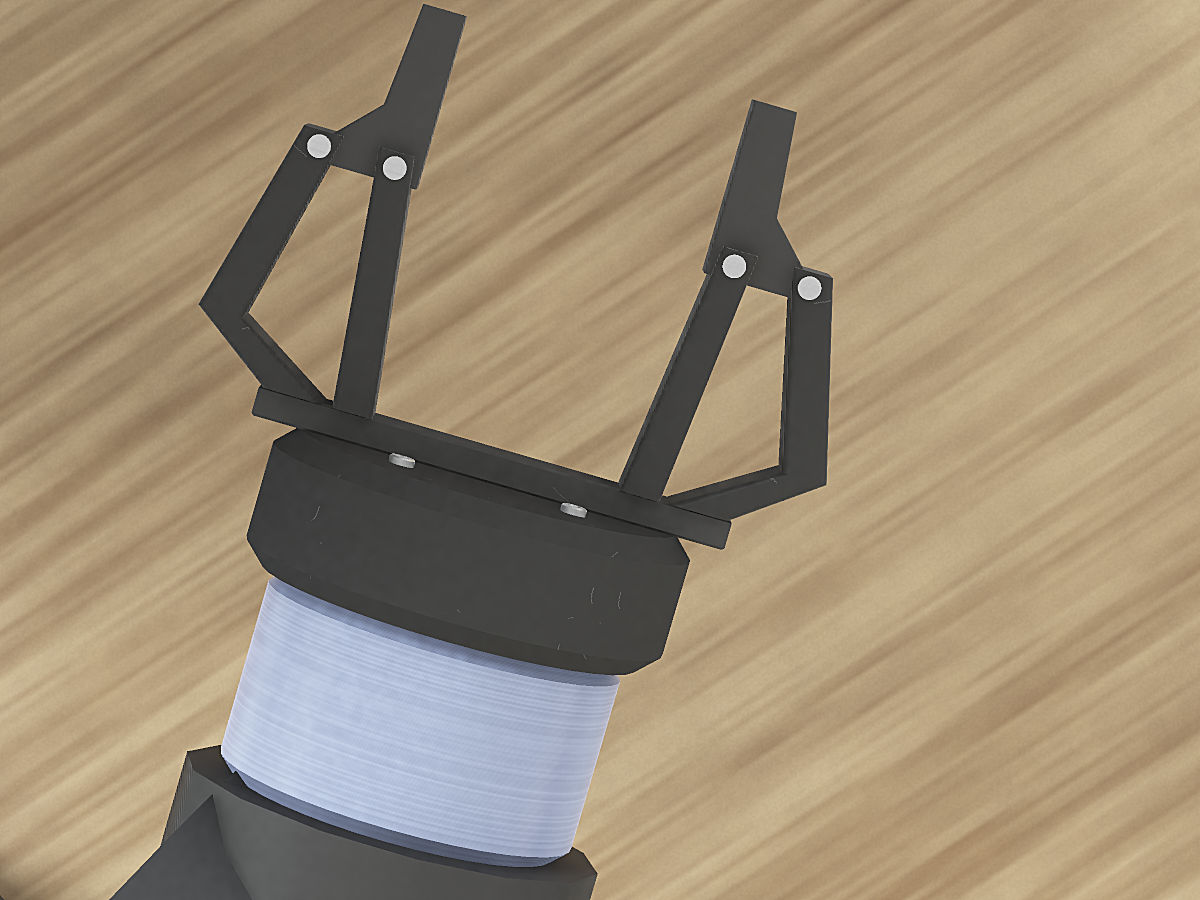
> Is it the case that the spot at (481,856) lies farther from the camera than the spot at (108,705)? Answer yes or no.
no
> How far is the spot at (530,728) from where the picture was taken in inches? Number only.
34.1
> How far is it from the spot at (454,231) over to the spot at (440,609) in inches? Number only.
13.8
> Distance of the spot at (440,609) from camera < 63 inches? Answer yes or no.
yes
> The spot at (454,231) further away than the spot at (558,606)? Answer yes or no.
yes
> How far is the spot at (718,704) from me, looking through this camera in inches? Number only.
46.8
